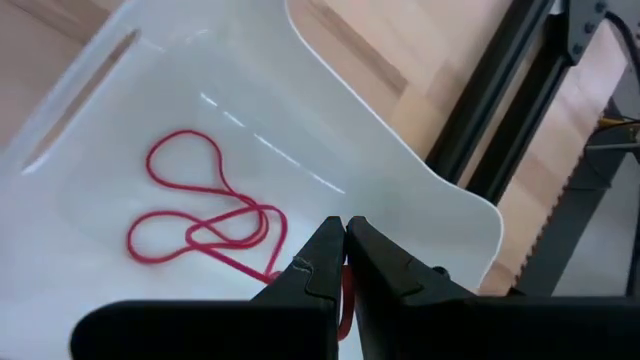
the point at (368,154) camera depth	8.1 in
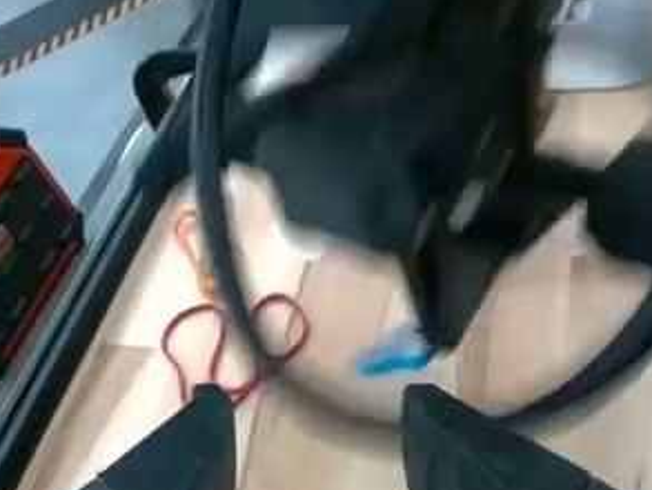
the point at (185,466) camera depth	2.9 in
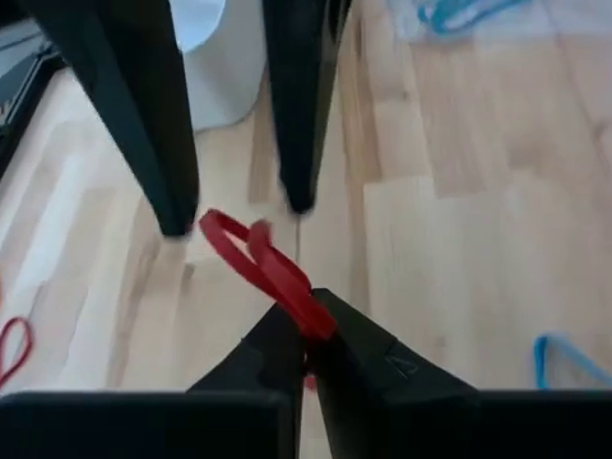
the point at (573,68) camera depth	10.9 in
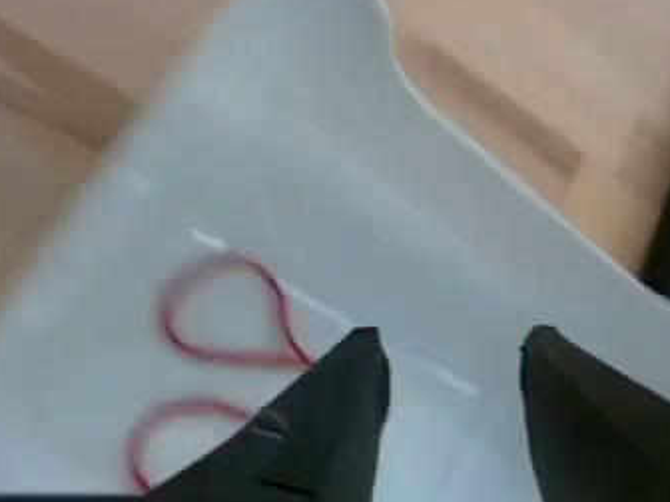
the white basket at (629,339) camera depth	7.9 in
